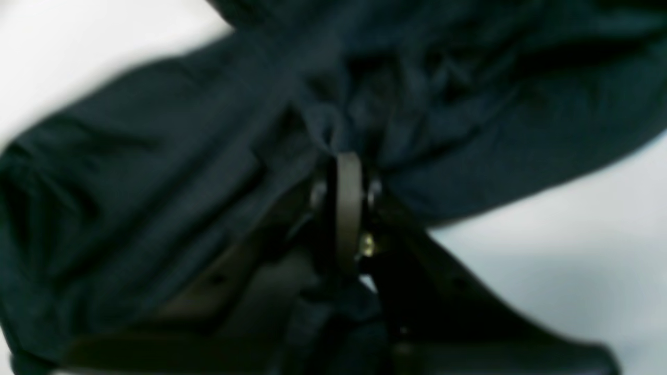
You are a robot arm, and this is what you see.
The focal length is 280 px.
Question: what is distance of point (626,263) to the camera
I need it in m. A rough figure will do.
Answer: 0.13 meters.

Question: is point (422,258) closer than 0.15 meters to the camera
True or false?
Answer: true

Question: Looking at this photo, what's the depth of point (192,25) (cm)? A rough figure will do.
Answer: Point (192,25) sits about 18 centimeters away.

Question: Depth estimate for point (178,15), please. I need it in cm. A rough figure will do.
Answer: It's about 18 centimeters away.

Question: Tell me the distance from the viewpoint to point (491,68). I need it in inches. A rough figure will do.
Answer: It's roughly 5 inches from the lens.

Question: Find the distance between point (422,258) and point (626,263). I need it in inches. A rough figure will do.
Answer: Around 5 inches, point to point.

